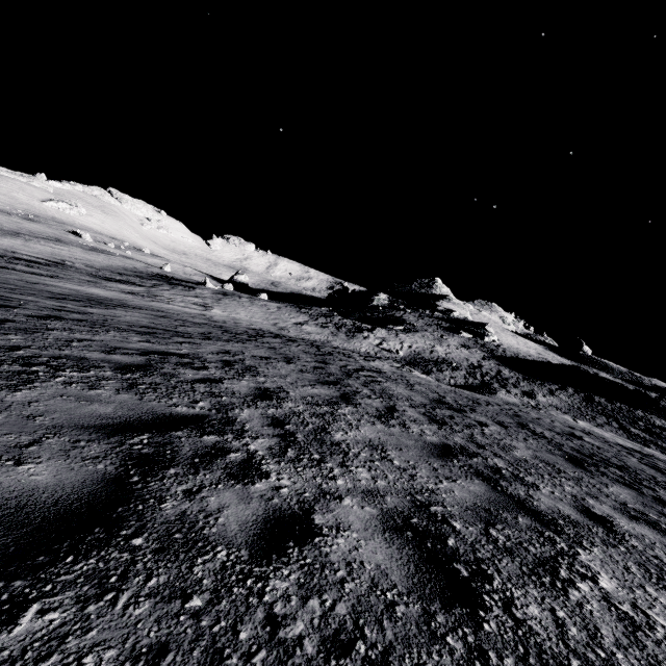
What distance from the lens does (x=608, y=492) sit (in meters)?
5.47

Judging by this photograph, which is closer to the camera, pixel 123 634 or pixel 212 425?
pixel 123 634

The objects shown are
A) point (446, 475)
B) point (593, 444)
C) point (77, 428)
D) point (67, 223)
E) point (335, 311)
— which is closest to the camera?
point (77, 428)

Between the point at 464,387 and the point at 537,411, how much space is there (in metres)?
4.91

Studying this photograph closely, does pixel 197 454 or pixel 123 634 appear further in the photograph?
pixel 197 454

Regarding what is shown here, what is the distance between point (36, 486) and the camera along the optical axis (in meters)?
2.00

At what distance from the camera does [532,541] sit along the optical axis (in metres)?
2.88

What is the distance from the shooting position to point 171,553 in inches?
67.2

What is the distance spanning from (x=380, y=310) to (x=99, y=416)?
5619 centimetres

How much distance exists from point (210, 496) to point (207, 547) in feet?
1.90

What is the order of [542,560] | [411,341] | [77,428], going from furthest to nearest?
[411,341] > [77,428] > [542,560]

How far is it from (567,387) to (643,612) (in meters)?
32.3

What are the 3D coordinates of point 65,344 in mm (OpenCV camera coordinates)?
(-4548, 203, 5652)

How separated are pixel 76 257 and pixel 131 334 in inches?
1326

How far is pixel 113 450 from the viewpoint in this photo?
266 cm

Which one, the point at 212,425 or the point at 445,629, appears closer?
the point at 445,629

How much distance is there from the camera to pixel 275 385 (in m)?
6.89

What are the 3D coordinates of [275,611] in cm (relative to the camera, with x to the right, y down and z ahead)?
(-26, 125, 149)

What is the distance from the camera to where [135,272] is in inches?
1463

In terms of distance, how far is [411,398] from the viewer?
1018 centimetres

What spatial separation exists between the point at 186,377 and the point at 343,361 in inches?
401

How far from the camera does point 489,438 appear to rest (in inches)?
287

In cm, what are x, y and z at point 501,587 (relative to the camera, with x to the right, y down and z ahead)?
(105, 160, 209)
